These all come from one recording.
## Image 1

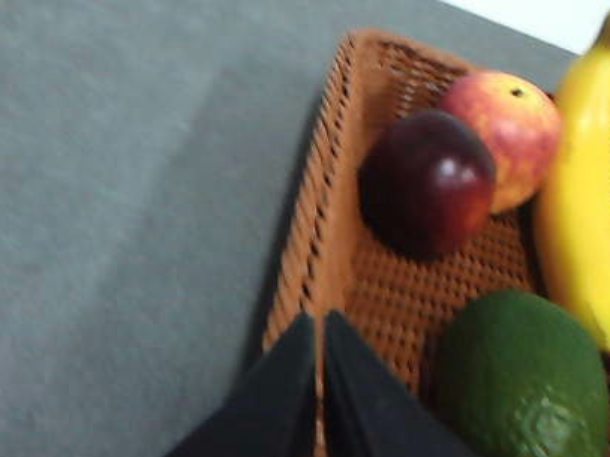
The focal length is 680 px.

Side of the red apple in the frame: right.
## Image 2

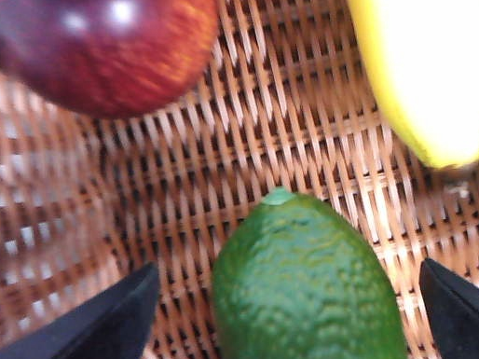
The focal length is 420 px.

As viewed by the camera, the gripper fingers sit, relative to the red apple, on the right.
